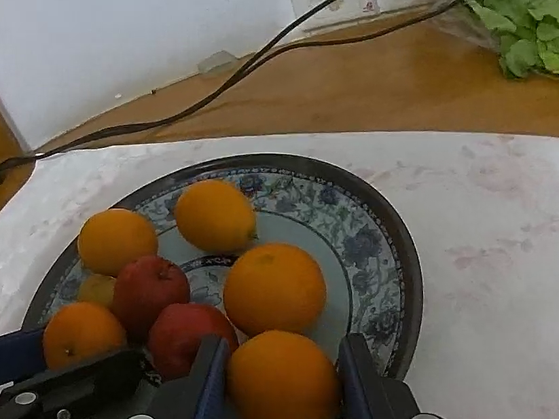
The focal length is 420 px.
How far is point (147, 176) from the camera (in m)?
0.269
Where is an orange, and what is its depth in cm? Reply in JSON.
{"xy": [280, 378], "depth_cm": 10.3}
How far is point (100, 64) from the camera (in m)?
0.370
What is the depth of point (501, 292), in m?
0.144
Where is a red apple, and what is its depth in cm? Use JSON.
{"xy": [152, 284], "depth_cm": 14.9}
